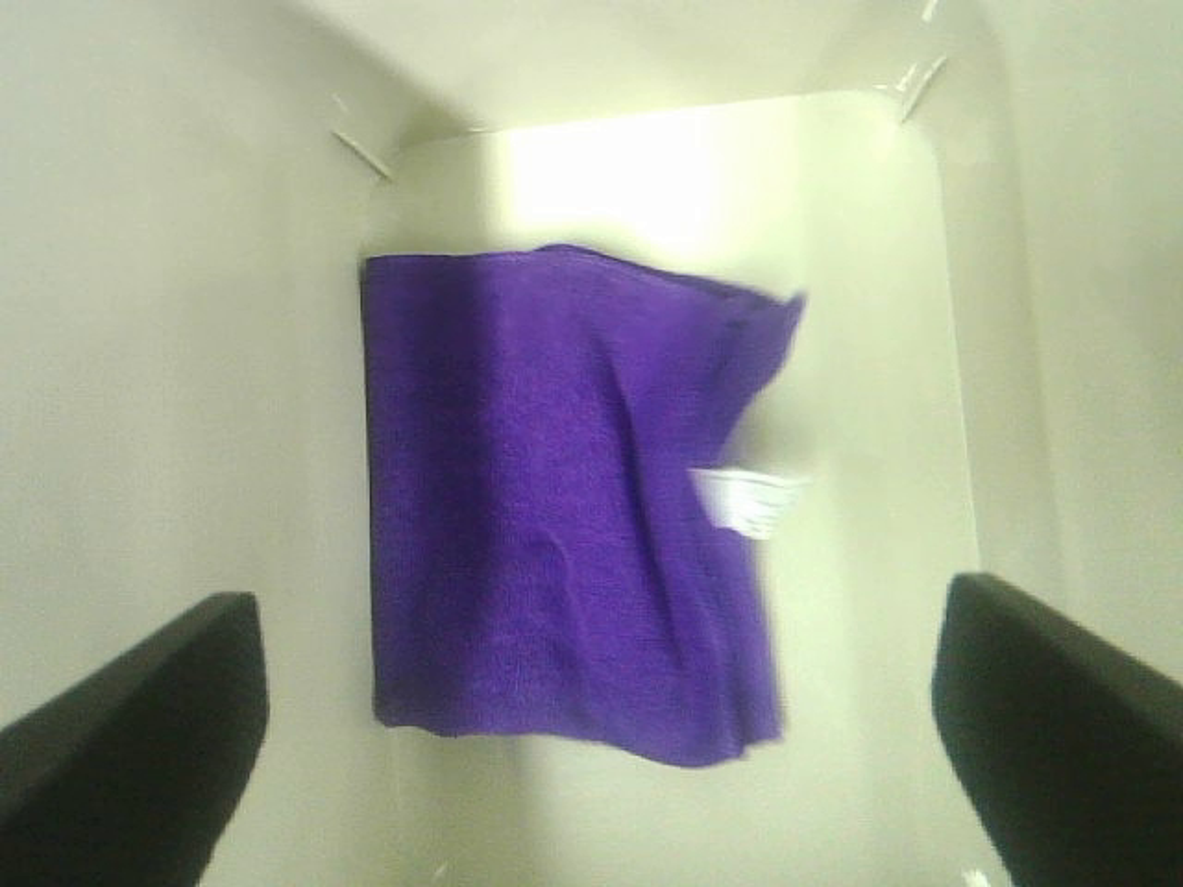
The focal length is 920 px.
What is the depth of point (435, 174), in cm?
37.2
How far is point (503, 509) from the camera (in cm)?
34.9
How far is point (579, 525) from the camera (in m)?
0.344
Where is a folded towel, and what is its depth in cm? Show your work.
Position in the image: (566, 510)
Edge pixels: (559, 735), (585, 248)
Size in pixels = √((585 − 559)² + (735 − 248)²) = 488 px
Real size ≈ 18.3 cm
Depth = focal length × real size / size in pixels = 920 × 18.3 / 488 = 34.5 cm
